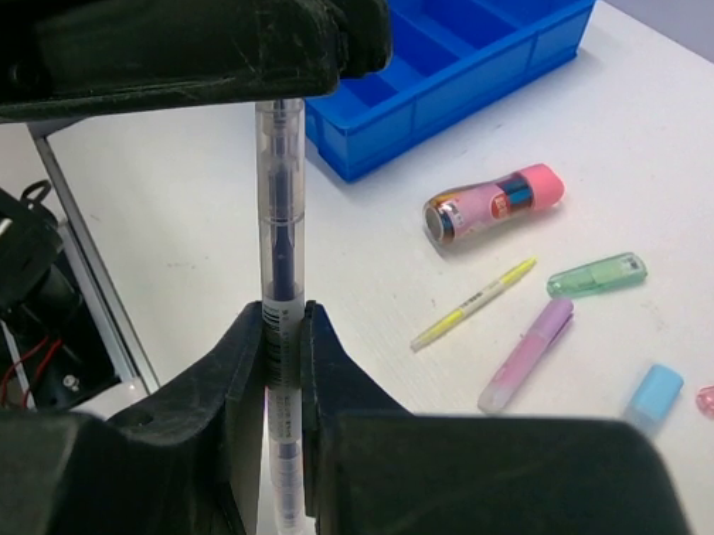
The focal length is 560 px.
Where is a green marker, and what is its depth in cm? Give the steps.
Position in the image: (621, 271)
Edges: (547, 289), (644, 265)
Size in the image = √((644 - 547)² + (289 - 265)²) = 100 px
Physical size ≈ 8.6 cm
Depth = focal length · physical size / size in the image = 560 · 8.6 / 100 = 48.2 cm
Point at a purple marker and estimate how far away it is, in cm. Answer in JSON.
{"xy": [554, 320], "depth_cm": 45.0}
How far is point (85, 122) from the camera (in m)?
0.67
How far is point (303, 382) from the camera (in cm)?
9.1
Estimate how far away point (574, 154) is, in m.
0.57
